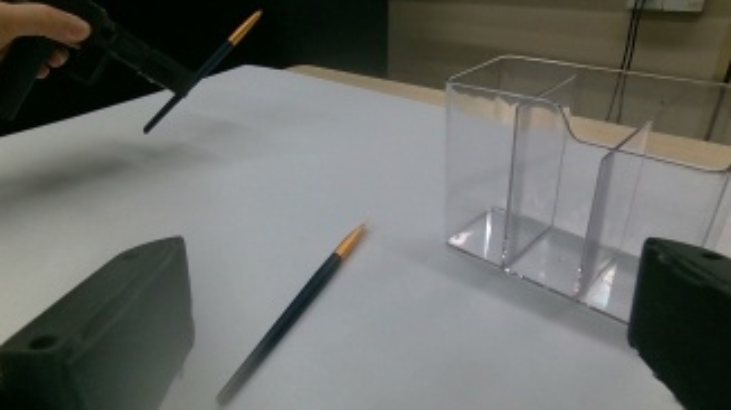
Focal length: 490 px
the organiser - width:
12.7 centimetres
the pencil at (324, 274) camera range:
27.1 centimetres
